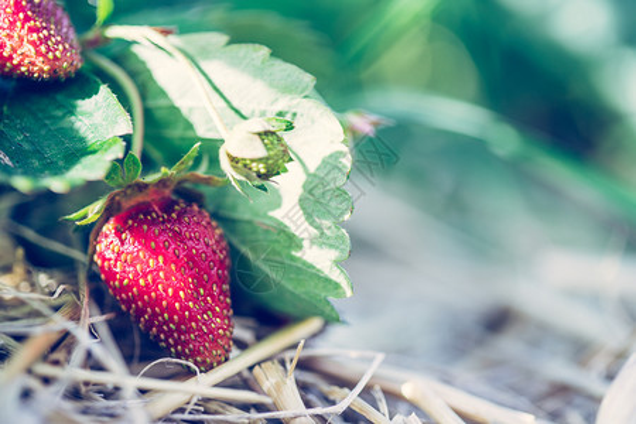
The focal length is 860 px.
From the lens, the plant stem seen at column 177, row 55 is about 16.6 centimeters away.
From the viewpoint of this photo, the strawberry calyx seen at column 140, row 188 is 16.3 centimeters away.
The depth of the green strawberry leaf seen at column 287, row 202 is 16.9 centimeters.
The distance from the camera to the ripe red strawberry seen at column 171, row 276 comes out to 16.2 centimeters.
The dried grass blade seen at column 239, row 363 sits 16.9 centimeters from the camera.
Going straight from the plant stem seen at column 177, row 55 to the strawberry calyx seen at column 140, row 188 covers 2.7 centimeters.
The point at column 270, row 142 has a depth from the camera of 15.4 centimeters.
